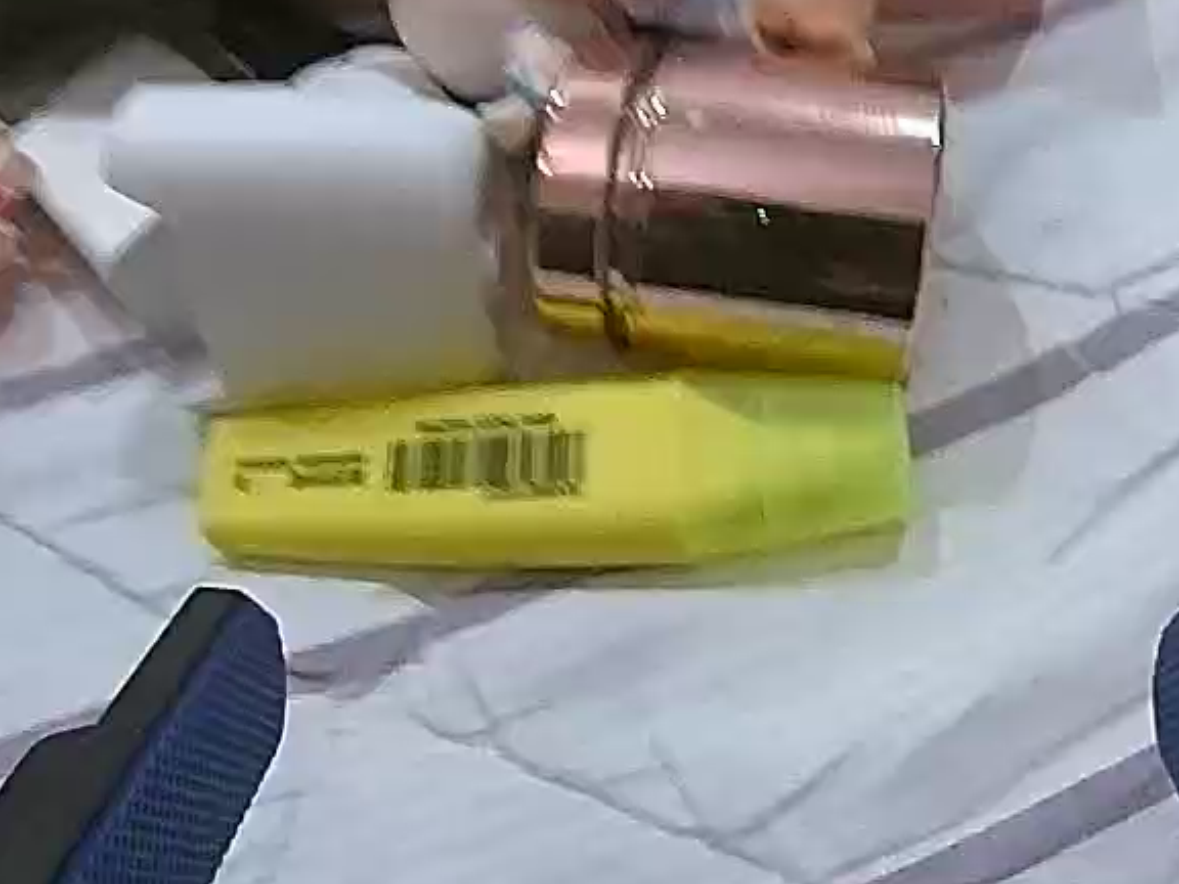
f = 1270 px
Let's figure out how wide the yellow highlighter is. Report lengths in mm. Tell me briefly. Around 25 mm, I'd say.
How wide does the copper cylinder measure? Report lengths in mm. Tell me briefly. Around 51 mm, I'd say.
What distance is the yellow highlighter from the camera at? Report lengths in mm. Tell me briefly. It's about 167 mm away.
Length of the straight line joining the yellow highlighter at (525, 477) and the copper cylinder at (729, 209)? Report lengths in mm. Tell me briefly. That's roughly 45 mm.
